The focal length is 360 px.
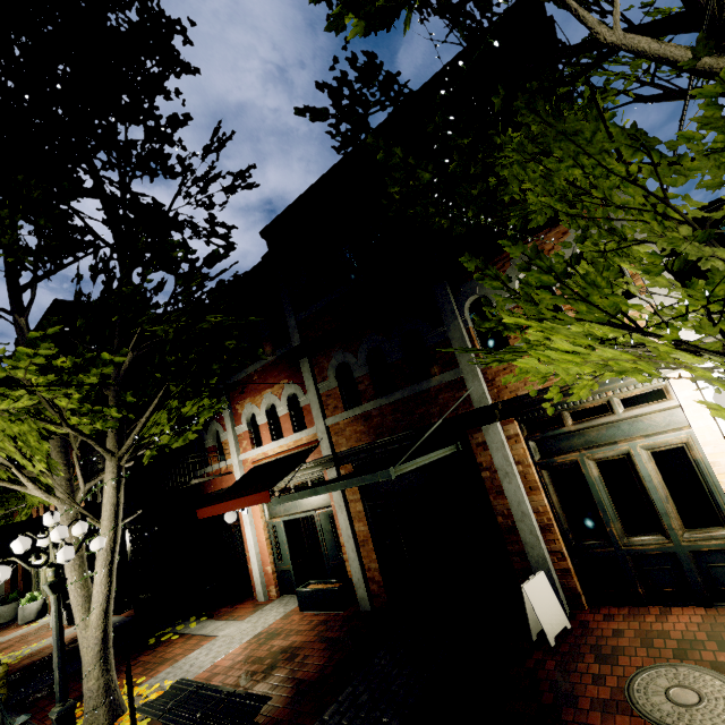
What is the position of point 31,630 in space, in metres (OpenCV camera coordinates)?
(-14.43, 11.66, 15.78)

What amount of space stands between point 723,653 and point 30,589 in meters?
29.1

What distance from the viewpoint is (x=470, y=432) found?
688cm

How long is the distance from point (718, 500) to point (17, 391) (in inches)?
390

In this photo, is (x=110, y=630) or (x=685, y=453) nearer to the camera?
(x=685, y=453)

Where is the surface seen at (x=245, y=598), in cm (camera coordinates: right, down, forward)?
(-367, 740, 1135)

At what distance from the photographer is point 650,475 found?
5.33m

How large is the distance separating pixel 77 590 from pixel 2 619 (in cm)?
2045

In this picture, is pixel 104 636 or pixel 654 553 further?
pixel 104 636

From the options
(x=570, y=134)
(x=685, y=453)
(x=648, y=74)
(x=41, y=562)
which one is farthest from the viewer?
(x=41, y=562)

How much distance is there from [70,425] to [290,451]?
5228 mm

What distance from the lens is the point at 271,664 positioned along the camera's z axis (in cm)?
680

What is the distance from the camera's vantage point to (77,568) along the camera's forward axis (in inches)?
272

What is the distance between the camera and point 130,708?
120 inches

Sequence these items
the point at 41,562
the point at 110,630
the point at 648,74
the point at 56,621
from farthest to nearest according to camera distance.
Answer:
the point at 110,630
the point at 41,562
the point at 56,621
the point at 648,74

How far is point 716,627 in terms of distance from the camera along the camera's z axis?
14.9 ft

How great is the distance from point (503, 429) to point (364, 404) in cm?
307

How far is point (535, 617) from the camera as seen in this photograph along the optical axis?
210 inches

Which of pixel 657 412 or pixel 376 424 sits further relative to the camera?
pixel 376 424

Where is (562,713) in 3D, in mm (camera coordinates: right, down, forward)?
(2166, 3799, 3928)

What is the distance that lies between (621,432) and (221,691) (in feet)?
23.1

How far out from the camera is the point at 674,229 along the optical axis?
225 centimetres

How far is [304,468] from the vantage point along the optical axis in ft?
32.6
